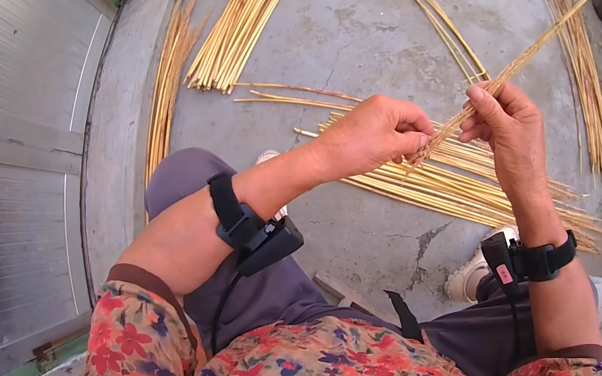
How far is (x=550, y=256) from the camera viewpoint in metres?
0.195

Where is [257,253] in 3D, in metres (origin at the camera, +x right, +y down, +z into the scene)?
(-0.044, 0.063, 0.284)

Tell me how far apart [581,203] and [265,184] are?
944mm

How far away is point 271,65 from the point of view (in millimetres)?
742

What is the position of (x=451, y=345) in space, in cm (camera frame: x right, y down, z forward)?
(20.3, 22.6, 33.4)

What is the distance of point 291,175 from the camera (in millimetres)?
240

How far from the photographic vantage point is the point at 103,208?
736 mm

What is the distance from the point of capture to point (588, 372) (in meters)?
0.126

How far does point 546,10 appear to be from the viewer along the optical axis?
664 mm

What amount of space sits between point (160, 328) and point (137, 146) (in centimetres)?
67.2

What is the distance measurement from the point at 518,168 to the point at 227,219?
0.256 metres

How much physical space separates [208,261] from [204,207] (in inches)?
1.92

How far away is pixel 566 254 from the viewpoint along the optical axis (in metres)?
0.185

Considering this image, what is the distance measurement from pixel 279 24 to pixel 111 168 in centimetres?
63.0

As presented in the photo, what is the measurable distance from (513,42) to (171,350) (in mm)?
1068

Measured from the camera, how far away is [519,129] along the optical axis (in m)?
0.203

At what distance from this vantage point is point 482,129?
0.259 meters

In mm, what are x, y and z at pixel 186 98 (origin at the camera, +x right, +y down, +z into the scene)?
(-339, -253, 777)
